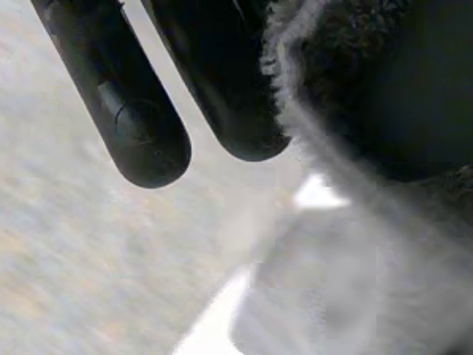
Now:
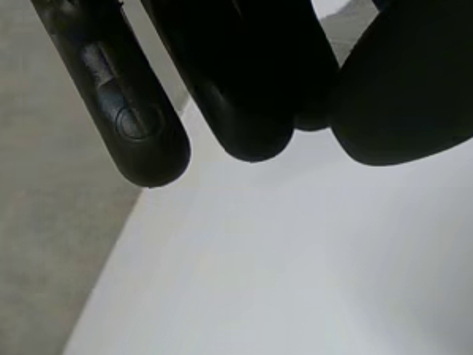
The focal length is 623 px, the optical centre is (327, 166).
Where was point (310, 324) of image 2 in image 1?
out of view
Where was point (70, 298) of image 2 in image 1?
out of view
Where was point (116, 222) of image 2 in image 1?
out of view
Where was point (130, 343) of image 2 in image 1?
out of view
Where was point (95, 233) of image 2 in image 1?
out of view
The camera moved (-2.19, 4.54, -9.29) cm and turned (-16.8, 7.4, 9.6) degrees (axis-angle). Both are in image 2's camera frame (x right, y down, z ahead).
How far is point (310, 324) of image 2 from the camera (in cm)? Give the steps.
In image 1: out of view, so can't triangulate
Estimated depth: about 34.5 cm
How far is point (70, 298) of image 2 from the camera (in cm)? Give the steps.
In image 1: out of view, so can't triangulate
Estimated depth: about 71.9 cm
